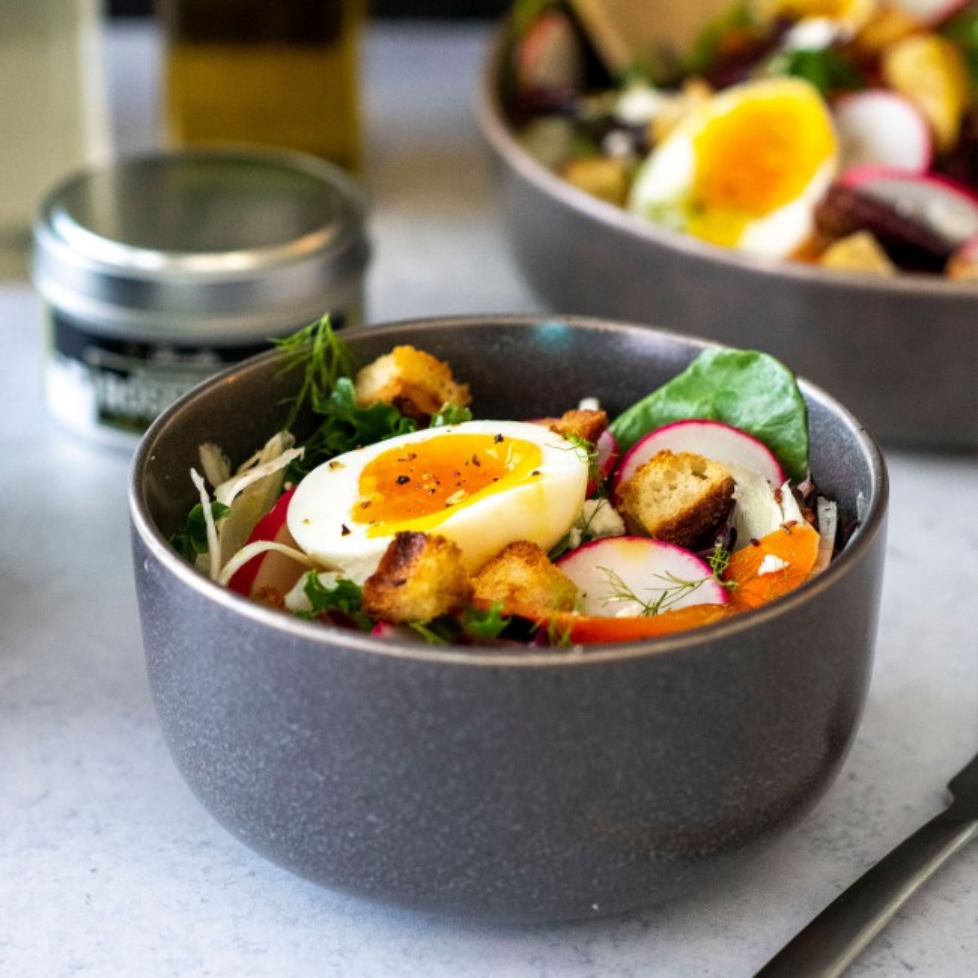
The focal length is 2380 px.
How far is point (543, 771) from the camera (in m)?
0.396
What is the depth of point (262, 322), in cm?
59.5
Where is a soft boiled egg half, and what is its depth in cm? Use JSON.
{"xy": [441, 494], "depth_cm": 45.8}
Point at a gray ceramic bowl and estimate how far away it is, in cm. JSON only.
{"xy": [504, 719], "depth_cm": 39.2}
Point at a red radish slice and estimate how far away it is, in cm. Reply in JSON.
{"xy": [704, 446], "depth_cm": 48.5}
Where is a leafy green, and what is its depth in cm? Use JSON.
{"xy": [728, 402], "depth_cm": 48.3}
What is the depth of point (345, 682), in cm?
39.3
